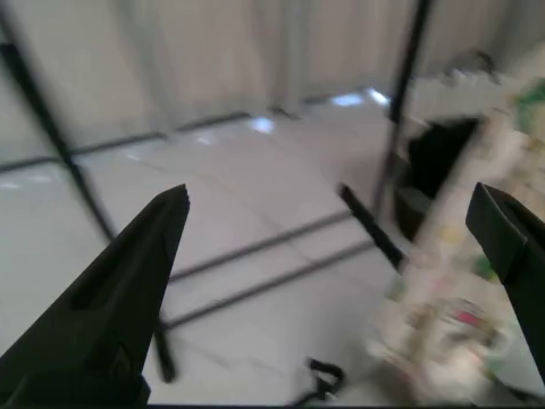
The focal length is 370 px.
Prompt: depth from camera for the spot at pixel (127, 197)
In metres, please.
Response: 1.365

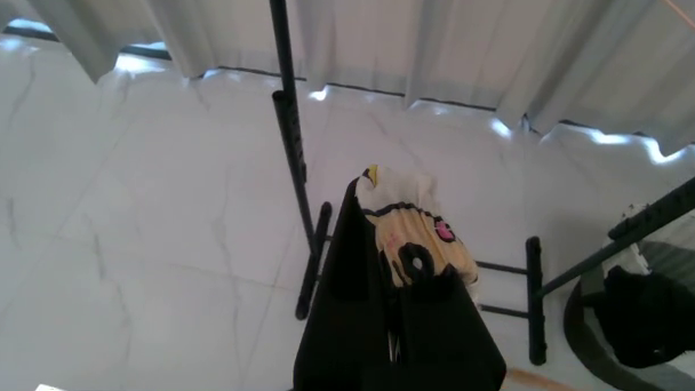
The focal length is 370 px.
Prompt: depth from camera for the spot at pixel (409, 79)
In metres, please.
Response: 1.435

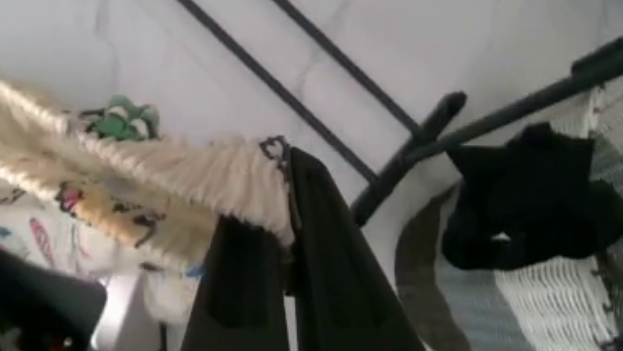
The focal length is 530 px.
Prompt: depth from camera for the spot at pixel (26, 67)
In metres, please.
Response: 0.858

